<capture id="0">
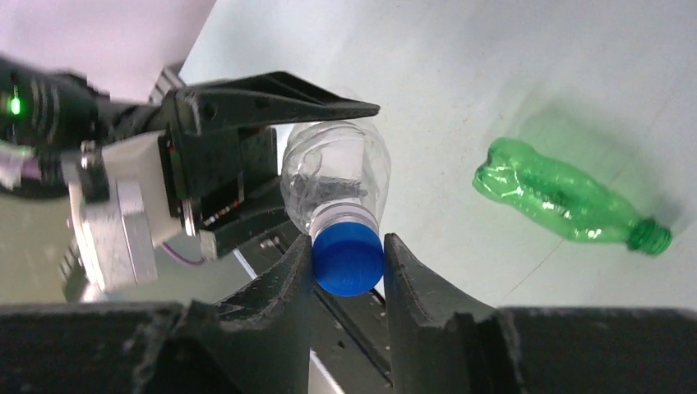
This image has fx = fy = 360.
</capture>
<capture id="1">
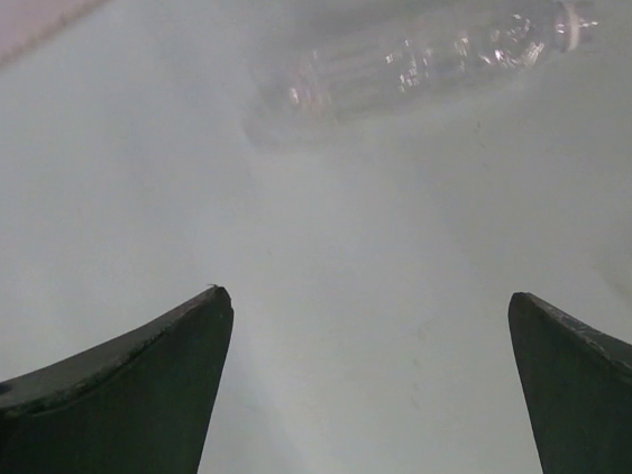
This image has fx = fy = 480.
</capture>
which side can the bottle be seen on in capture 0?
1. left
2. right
2
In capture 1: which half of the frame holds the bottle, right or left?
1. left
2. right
2
